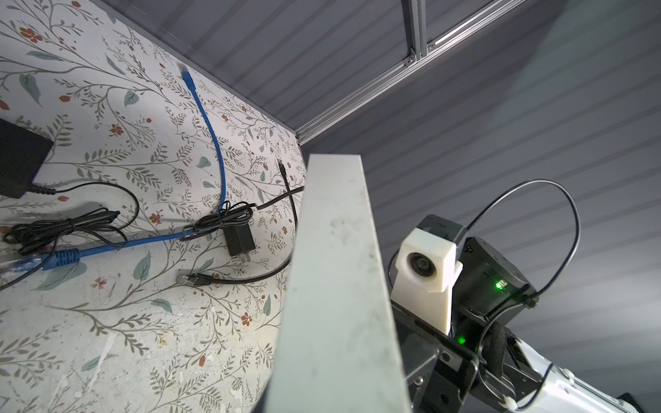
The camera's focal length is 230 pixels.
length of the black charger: 6.3 centimeters
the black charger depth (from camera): 36.4 centimeters
